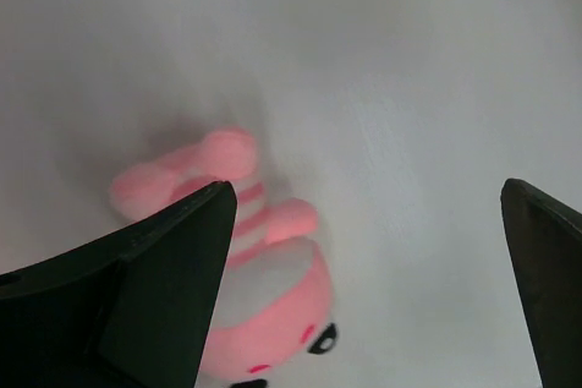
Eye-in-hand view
Input: The plush at pixel x=272, y=315 sits on which side of the fingers, left or right?
[a] left
[b] right
Output: a
